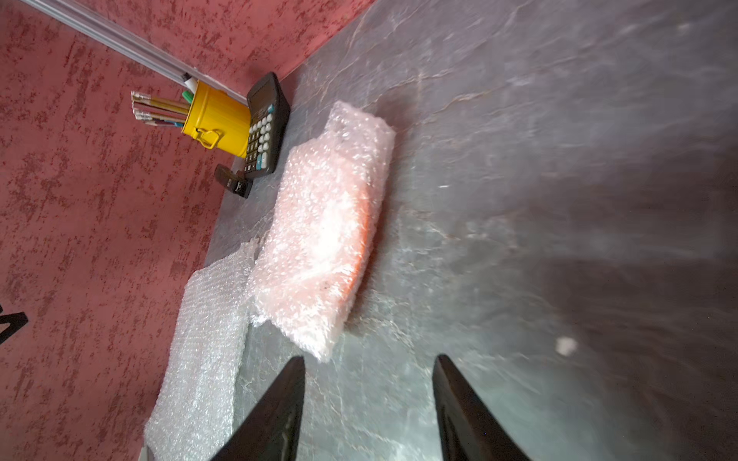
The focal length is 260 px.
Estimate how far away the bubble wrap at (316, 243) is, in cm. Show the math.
Actual size ~ 16.4 cm
Opposite edges: (287, 335), (359, 110)
Size in the image = sqrt((359 - 287)**2 + (335 - 110)**2) = 236 px
Distance = focal length * actual size / size in the image = 260 * 16.4 / 236 = 18.1 cm
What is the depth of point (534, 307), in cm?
11.7
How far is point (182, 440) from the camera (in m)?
0.373
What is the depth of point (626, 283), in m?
0.098
